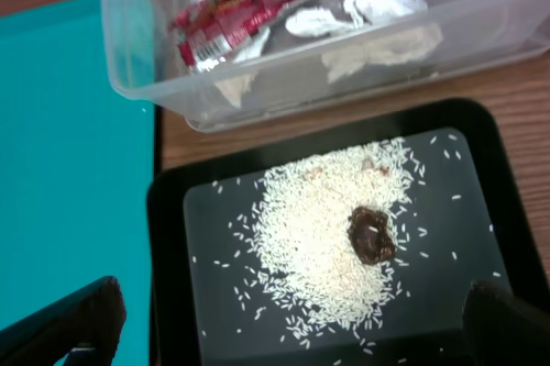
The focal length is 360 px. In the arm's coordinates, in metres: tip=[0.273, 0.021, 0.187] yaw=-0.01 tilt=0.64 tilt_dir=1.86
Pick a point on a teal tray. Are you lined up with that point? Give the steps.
Teal tray: at (48, 139)
Going straight down, the gripper lands at: (346, 253)
Gap right in the image ≈ -0.316 m
Gap up in the image ≈ 0.114 m
Image right, in the arm's axes = (cos(yaw), sin(yaw)) = (cos(-0.01), sin(-0.01)) = (1.000, -0.010)
Image up, in the arm's axes = (-sin(yaw), cos(yaw)) = (0.010, 1.000)
Move = gap right × image right + gap up × image up = -0.316 × (1.000, -0.010) + 0.114 × (0.010, 1.000) = (-0.315, 0.117) m
New position = tip + move = (0.273, 0.021) + (-0.315, 0.117) = (-0.042, 0.138) m
Length of the move = √((-0.315)² + 0.117²) = 0.336 m
Lined up (within 0.02 m)? 0.336 ≥ 0.02, so no
